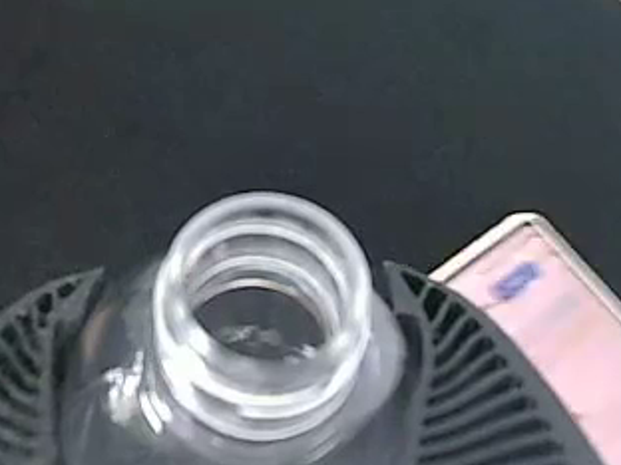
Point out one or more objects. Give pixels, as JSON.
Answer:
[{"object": "clear bottle", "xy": [257, 338]}]

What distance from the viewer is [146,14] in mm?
360

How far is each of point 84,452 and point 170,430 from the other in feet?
0.036

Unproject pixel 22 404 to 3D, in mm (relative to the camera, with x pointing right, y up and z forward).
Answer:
(-32, -19, 100)

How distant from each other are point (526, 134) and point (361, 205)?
8.9cm

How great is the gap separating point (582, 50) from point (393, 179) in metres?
0.126

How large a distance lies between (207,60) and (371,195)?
86 millimetres

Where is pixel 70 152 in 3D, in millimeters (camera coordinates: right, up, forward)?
(-88, 29, 327)

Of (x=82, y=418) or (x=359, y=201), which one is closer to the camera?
(x=82, y=418)

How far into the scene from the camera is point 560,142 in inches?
15.83

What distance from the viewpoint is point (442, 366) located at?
10.9cm

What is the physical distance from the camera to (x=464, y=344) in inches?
4.38

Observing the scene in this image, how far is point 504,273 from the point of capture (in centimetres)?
36.7

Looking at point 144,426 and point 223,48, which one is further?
point 223,48

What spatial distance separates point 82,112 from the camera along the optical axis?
335 mm

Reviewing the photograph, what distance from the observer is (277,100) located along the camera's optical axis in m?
0.365

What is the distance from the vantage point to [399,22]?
1.307 feet

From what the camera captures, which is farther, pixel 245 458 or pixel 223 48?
pixel 223 48
